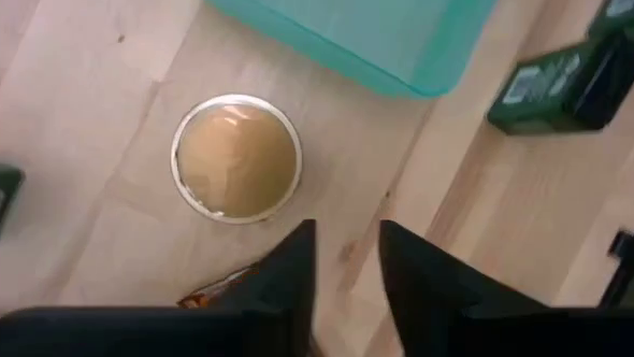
need distance the upright round jar at [235, 158] to pixel [187, 145]
Use centimeters. Number only. Answer: 3.6
Please determine whether pixel [576, 165] is closer to the camera than the upright round jar at [235, 158]. Write 1 for yes and 0 for no. Answer: 0
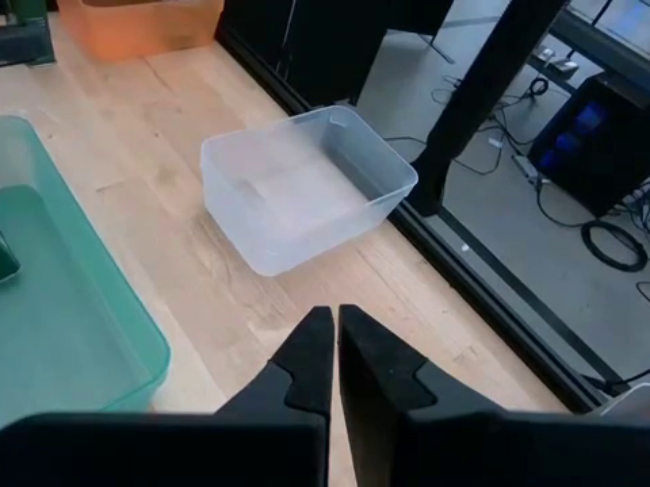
need distance pixel [110, 371] to pixel [62, 112]
Use centimeters. Number only. Answer: 29.2
Please determine whether pixel [62, 112] is closer to the camera than pixel [393, 359]. Write 1 for yes and 0 for no. Answer: 0
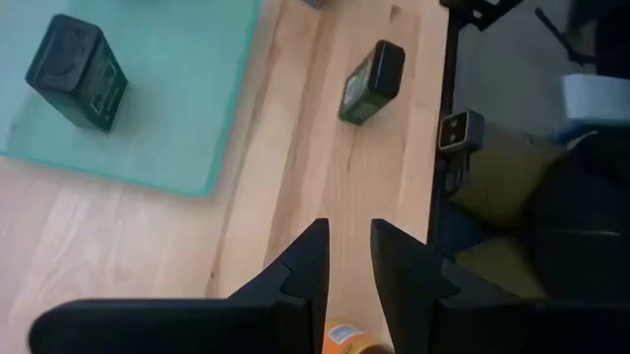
need distance the dark block at [372, 68] to pixel [388, 150]
Use centimeters. Number only. Answer: 11.1
Please determine whether pixel [216, 276] is closer to the camera than pixel [310, 252]. Write 1 for yes and 0 for no. Answer: 0
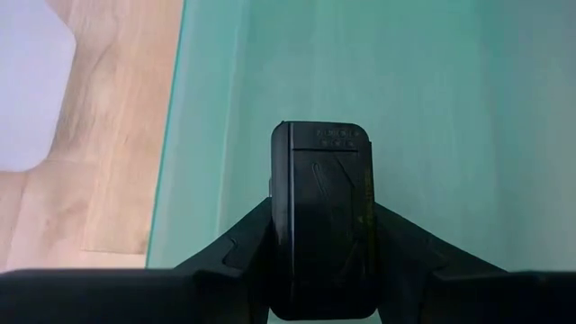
need distance the dark grey spice tin at [321, 194] to pixel [438, 55]
Use centimeters. Number only. Answer: 16.5
Please determine whether pixel [101, 126] is closer to the camera than the dark grey spice tin at [321, 194]. Write 1 for yes and 0 for no. Answer: 0
